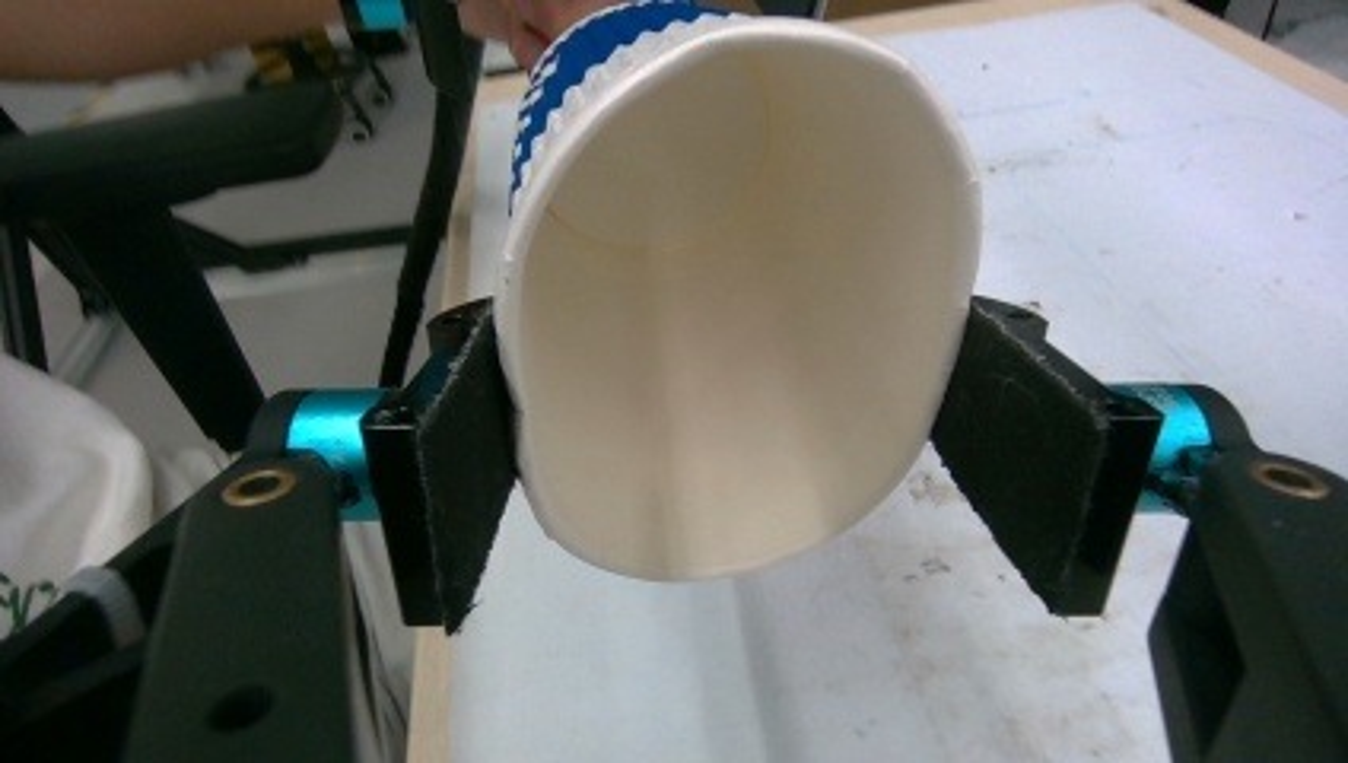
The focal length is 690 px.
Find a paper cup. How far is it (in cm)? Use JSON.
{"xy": [735, 271], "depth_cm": 15.5}
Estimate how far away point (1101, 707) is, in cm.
19.7
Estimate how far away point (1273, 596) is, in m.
0.056
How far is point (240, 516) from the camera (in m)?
0.064
